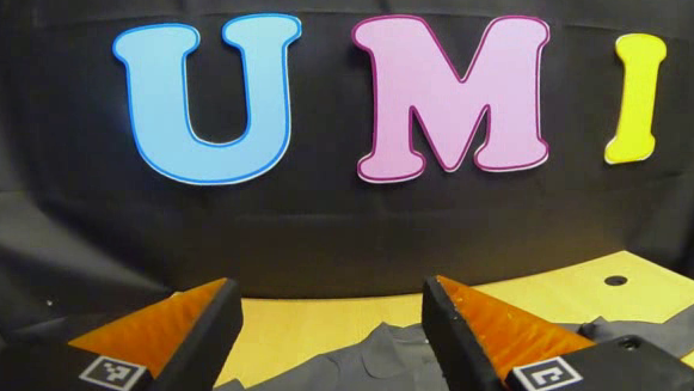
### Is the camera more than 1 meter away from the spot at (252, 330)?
no

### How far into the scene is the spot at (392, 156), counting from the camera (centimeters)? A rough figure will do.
Approximately 65 centimeters.

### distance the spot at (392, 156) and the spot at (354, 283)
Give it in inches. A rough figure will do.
Roughly 12 inches in a straight line.

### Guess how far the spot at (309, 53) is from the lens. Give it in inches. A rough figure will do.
Maybe 23 inches.

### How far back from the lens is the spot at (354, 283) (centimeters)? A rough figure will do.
Looks like 78 centimeters.

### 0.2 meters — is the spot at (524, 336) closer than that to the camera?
yes

